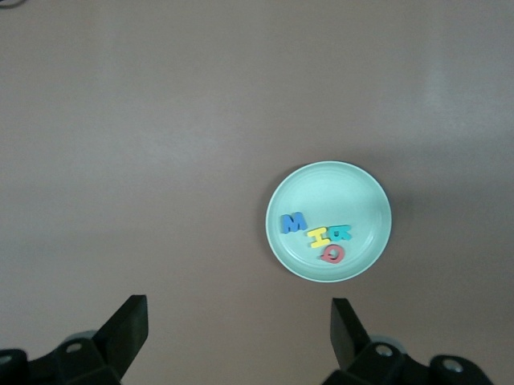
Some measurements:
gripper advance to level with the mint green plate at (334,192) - 0.35 m.
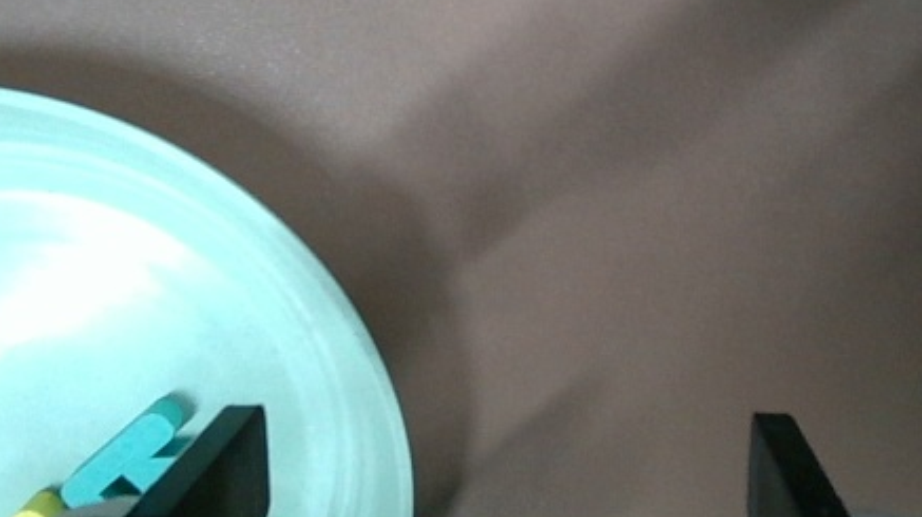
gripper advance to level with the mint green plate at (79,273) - 0.04 m.
